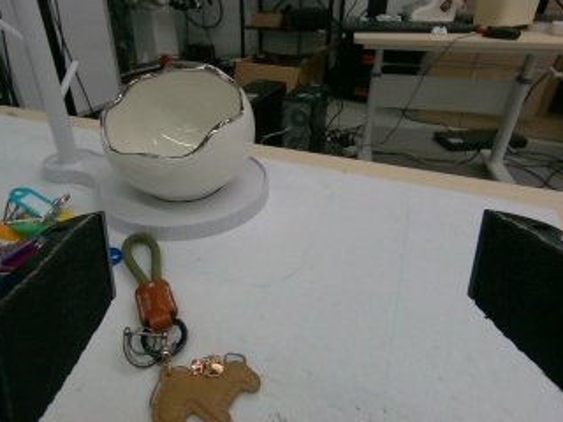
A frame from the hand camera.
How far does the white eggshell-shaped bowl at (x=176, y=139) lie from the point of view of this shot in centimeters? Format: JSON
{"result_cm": 37.8}
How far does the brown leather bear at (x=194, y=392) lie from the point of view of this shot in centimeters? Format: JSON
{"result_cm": 19.7}
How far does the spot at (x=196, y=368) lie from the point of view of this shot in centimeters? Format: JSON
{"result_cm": 20.9}
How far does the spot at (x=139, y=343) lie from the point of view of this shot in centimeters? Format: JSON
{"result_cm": 22.3}
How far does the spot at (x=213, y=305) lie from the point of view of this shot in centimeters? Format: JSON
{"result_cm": 25.3}
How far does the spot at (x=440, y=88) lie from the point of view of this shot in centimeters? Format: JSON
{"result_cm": 171.2}
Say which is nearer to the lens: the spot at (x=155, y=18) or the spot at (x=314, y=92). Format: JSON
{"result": "spot at (x=314, y=92)"}
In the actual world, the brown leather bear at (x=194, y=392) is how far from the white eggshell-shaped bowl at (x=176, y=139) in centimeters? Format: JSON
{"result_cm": 25.4}
